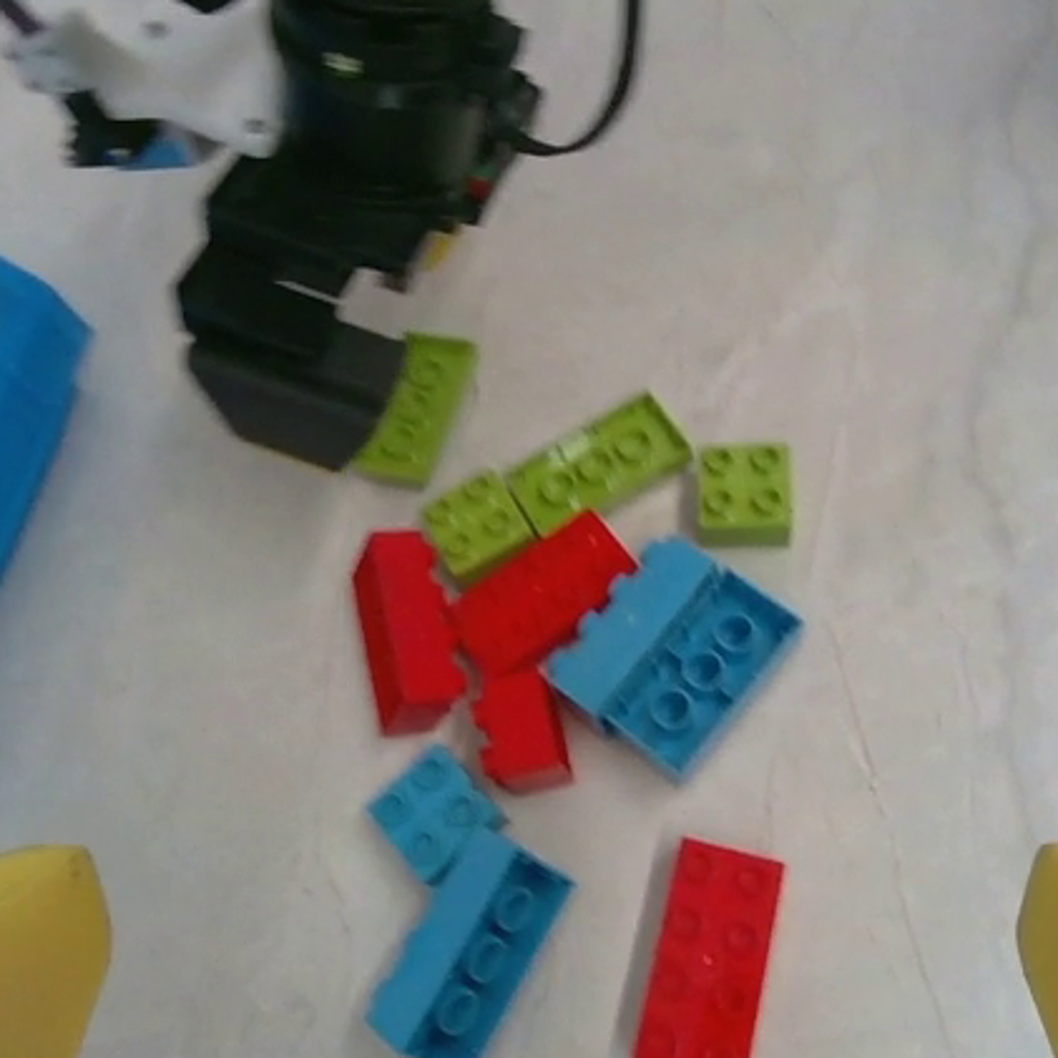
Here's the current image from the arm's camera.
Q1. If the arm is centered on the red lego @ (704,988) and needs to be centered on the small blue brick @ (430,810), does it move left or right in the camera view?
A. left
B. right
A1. A. left

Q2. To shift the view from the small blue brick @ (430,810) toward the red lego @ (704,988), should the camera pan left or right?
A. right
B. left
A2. A. right

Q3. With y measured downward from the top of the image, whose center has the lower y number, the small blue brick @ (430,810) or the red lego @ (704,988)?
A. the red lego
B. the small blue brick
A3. B. the small blue brick

